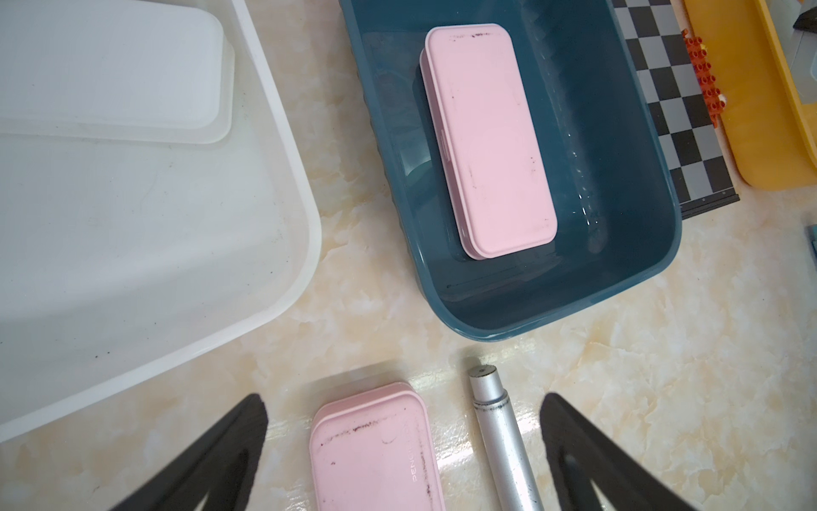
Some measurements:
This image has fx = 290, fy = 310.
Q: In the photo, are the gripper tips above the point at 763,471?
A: Yes.
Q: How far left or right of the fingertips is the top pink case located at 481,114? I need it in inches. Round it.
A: 3 in right.
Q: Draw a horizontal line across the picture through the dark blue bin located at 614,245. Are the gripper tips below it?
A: Yes.
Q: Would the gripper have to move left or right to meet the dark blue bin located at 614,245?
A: Right.
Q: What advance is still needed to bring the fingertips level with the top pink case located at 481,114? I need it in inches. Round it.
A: 8 in.
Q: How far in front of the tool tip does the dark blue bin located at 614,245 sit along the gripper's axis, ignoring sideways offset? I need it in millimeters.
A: 196 mm.
